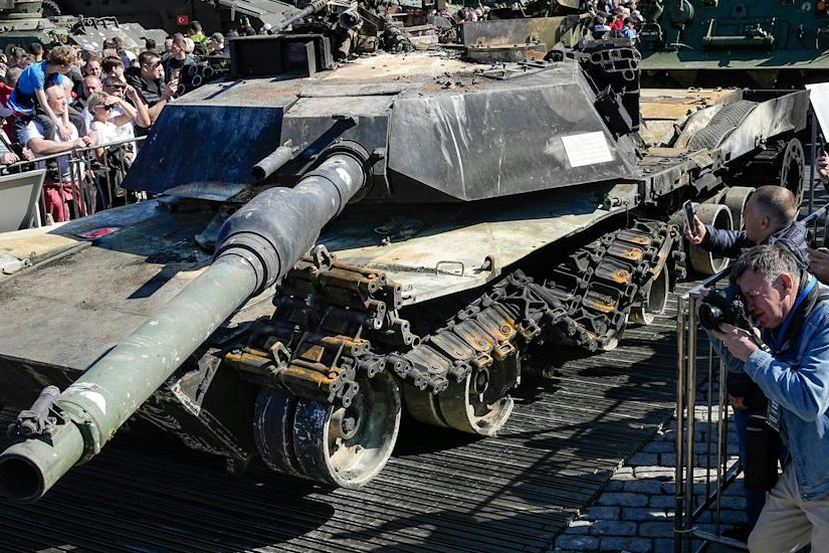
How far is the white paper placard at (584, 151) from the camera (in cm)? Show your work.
Endpoints: (565, 155), (612, 148)
Actual span ≈ 35.8 cm
Span in the image = √((612 - 565)² + (155 - 148)²) = 48 px
Focal length ≈ 1130 px
Depth = focal length × actual span / span in the image = 1130 × 35.8 / 48 = 842.8 cm
